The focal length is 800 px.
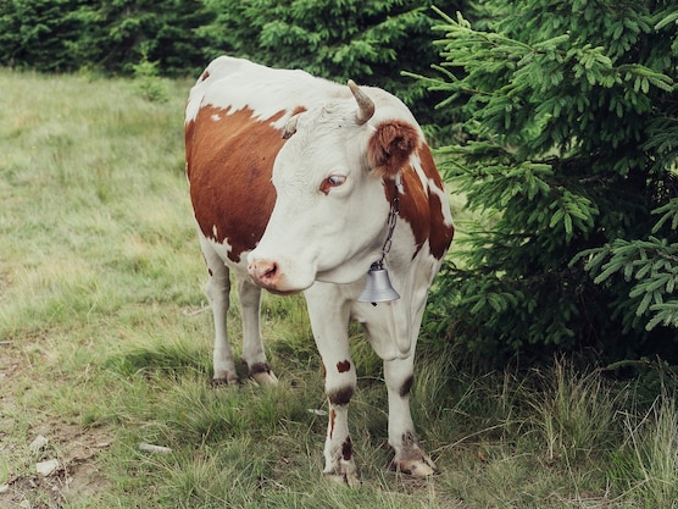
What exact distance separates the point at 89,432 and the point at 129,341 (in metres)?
0.86

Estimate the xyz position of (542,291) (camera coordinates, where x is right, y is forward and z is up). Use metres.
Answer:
(1.05, 4.10, -0.19)

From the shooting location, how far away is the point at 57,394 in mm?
4476

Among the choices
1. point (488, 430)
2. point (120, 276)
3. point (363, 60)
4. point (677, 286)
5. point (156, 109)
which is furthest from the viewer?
point (156, 109)

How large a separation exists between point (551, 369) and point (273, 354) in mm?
1723

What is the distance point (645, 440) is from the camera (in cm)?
332

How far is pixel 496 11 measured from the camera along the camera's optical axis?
402 centimetres

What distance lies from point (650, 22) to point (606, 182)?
2.75 feet

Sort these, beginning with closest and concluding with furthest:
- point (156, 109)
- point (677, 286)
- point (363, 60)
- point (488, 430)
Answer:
point (677, 286), point (488, 430), point (363, 60), point (156, 109)

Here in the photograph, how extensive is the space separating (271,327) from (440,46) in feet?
15.7

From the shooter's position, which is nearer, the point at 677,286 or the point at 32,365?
the point at 677,286

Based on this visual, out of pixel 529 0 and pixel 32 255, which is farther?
pixel 32 255

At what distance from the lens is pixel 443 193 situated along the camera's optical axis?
12.0 feet

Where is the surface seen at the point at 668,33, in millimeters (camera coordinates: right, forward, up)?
(1441, 3461, 964)

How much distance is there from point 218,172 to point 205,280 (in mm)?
2032

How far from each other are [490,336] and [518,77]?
1481 millimetres

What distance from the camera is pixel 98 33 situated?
1633 centimetres

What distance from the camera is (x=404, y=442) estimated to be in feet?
11.9

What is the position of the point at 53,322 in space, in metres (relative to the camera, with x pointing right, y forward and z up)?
(-1.95, 5.46, -0.46)

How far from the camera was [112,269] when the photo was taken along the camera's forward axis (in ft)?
21.0

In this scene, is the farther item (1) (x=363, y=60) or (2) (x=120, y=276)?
(1) (x=363, y=60)

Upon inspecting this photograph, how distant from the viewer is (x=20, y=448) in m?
4.00

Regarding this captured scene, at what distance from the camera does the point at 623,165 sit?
362cm
